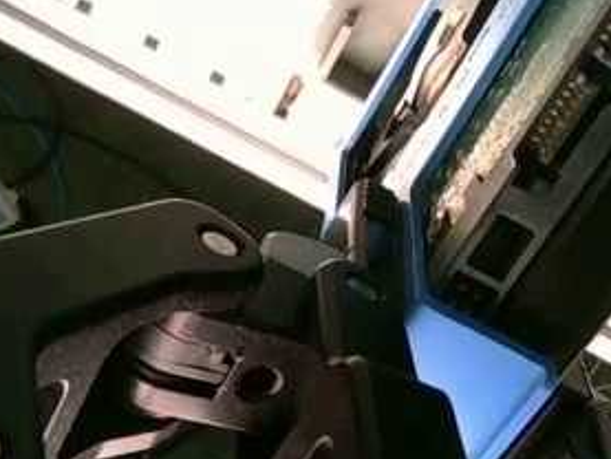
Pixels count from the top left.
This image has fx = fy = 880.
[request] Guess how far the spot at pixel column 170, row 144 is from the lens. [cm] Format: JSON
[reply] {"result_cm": 140.5}
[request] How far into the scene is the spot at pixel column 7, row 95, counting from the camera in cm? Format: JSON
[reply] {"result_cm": 140.0}
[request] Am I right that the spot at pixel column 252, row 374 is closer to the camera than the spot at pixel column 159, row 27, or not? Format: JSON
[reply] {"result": true}
